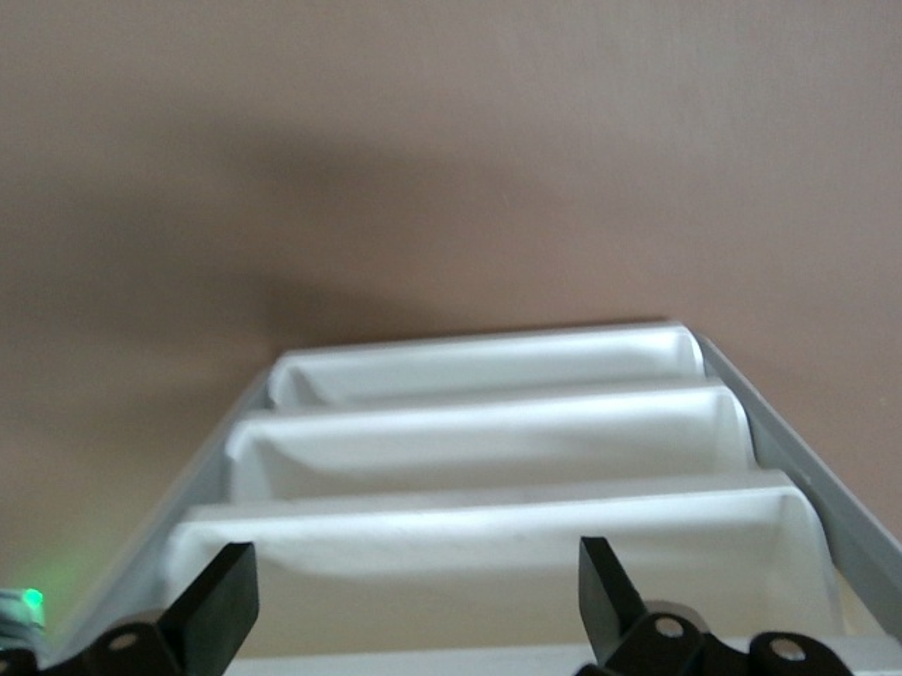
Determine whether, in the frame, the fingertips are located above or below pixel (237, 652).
Above
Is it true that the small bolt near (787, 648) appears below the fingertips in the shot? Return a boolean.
True
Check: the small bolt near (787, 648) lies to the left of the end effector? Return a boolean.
False
